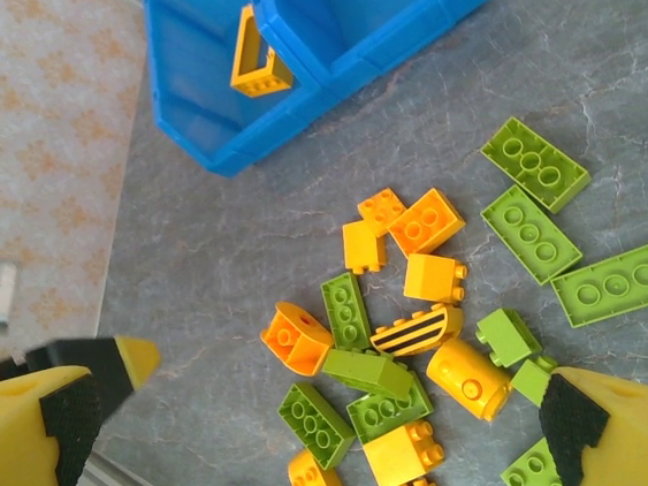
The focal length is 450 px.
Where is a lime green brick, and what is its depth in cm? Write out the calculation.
Position in the image: (325, 432)
Edge pixels: (289, 392), (343, 455)
Size in pixels = √((343 − 289)² + (455 − 392)²) = 83 px
Actual size ≈ 6.7 cm
Depth = focal length × actual size / size in pixels = 450 × 6.7 / 83 = 36.3 cm
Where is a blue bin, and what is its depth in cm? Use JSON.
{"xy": [344, 12], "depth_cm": 45.1}
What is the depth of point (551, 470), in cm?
25.9
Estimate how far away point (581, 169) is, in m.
0.277
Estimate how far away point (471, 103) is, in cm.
35.5
